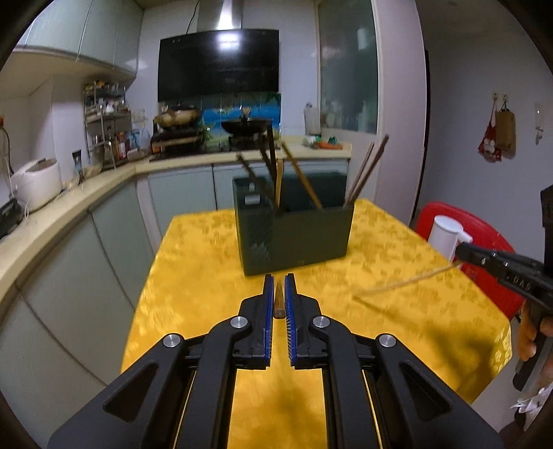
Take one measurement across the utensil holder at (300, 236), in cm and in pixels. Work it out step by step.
Actual size ≈ 16.5 cm
Edge pixels: (290, 175), (300, 265)
Size in pixels = sqrt((300 - 290)^2 + (265 - 175)^2) = 91 px
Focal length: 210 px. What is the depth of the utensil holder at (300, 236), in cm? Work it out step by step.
Distance from the camera = focal length * actual size / size in pixels = 210 * 16.5 / 91 = 38.1 cm
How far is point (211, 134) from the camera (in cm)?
141.6
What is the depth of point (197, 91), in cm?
113.7
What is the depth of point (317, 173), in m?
0.376
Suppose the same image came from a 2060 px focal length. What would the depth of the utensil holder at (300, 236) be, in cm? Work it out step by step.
Distance from the camera = focal length * actual size / size in pixels = 2060 * 16.5 / 91 = 373.5 cm
